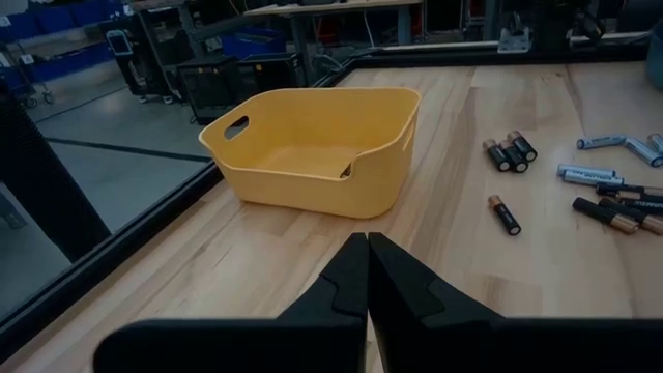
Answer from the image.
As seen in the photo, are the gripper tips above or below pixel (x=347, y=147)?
Below

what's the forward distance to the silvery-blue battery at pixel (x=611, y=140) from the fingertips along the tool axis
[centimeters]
About 24.6 cm

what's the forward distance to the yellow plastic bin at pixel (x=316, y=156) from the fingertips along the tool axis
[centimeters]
About 30.5 cm

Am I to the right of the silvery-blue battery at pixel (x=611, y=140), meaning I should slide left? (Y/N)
N

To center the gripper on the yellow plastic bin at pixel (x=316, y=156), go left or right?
Left

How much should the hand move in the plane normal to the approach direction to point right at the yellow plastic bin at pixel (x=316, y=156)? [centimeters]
Left by 3.3 cm, then down by 4.8 cm

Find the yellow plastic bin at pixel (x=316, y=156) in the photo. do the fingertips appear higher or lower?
Lower

